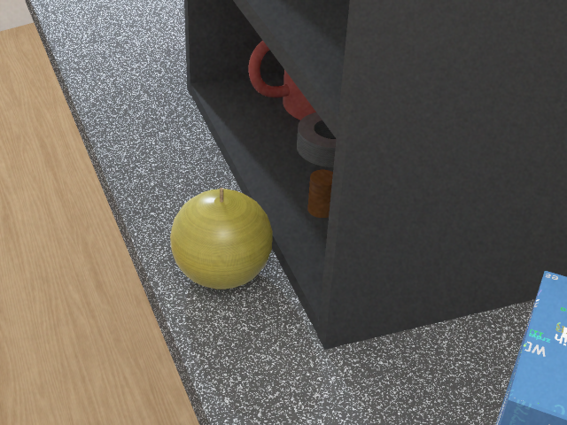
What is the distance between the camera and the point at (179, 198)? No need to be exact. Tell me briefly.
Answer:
The distance from the camera to the point at (179, 198) is 64 centimetres.
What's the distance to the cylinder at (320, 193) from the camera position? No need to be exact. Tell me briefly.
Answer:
The depth of the cylinder at (320, 193) is 59 centimetres.
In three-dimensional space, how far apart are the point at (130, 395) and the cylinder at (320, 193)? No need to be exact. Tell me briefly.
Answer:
Taking depth into account, the point at (130, 395) and the cylinder at (320, 193) are 110 centimetres apart.
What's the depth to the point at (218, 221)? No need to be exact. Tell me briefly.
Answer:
Measured from the camera, the point at (218, 221) is 52 centimetres away.
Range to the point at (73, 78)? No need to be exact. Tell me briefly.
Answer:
The distance from the camera to the point at (73, 78) is 79 centimetres.
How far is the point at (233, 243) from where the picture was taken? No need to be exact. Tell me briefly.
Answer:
The camera is separated from the point at (233, 243) by 52 centimetres.
